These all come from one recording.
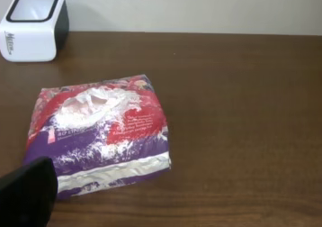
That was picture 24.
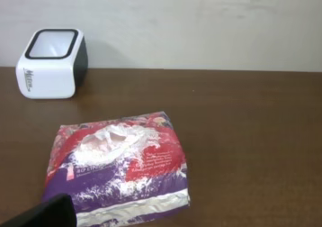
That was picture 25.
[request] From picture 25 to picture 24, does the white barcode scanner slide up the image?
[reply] yes
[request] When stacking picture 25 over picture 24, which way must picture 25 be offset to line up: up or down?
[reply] up
